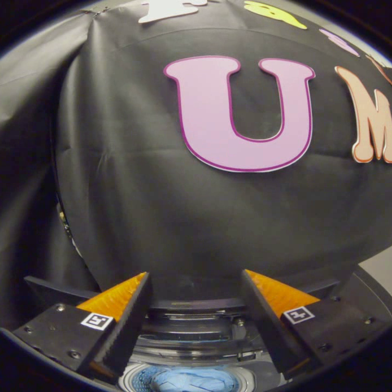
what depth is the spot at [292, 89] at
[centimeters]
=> 26.4 centimeters
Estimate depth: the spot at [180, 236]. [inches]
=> 15.3 inches
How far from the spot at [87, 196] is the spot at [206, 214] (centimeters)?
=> 26.4 centimeters
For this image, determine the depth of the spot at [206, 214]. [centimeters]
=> 37.4 centimeters
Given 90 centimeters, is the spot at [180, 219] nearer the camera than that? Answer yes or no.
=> yes
